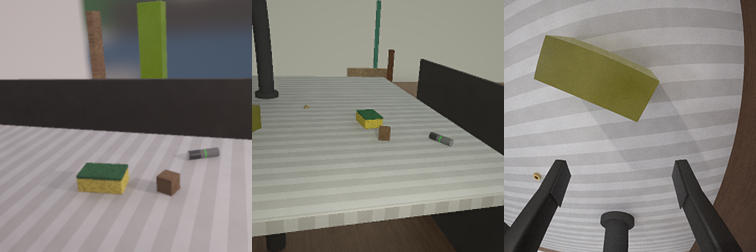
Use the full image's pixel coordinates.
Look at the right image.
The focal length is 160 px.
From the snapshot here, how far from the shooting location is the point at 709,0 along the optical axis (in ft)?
0.465

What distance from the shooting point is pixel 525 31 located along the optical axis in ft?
0.531

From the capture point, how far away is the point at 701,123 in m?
0.229

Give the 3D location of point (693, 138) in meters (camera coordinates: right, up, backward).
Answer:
(0.104, -0.021, -0.243)

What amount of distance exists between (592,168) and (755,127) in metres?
0.281

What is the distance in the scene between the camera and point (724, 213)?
10.74 inches

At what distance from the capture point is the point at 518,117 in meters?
0.228

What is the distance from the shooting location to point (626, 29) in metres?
0.169

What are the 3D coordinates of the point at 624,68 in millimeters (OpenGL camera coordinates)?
(-5, 49, -130)

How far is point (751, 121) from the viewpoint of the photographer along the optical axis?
189 mm

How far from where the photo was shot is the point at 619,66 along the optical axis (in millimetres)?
129

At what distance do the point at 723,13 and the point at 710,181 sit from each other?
12.38 inches

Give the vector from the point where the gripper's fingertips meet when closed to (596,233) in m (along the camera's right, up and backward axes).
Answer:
(-0.105, -0.327, -0.325)

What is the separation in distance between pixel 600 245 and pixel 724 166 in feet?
1.798

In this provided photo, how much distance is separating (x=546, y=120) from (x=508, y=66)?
113mm

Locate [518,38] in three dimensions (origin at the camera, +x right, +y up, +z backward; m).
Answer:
(-0.165, 0.130, -0.166)

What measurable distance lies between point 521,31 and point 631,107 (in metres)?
0.201

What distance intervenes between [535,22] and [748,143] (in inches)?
14.39

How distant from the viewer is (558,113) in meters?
0.224
